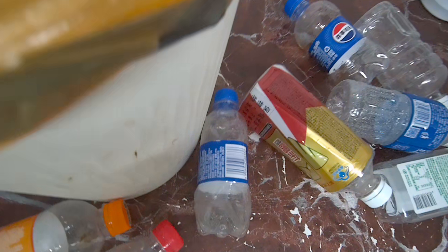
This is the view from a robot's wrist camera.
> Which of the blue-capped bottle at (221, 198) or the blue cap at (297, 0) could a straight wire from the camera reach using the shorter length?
the blue-capped bottle
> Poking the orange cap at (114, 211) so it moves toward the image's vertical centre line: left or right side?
left
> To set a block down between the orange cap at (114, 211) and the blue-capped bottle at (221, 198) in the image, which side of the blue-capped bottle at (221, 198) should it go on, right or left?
left
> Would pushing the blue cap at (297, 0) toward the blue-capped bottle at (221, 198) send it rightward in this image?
no
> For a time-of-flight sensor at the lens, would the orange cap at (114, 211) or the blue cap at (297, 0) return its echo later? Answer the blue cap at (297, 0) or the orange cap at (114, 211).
the blue cap
